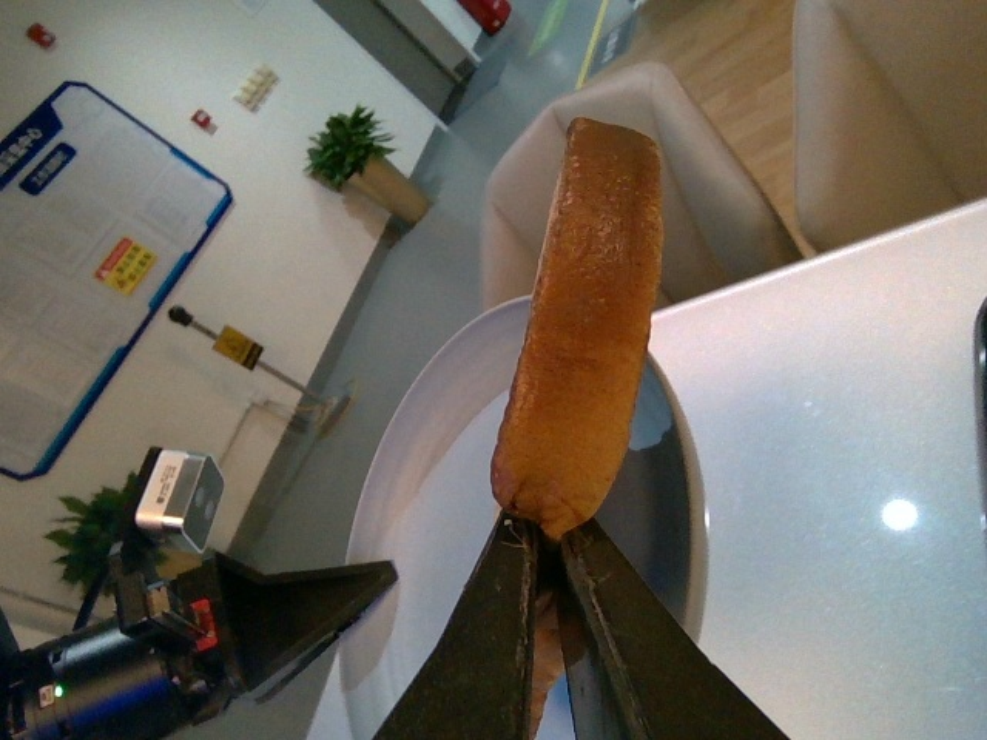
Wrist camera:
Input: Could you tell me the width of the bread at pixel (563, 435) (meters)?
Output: ~0.02m.
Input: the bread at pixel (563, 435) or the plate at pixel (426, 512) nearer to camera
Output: The bread.
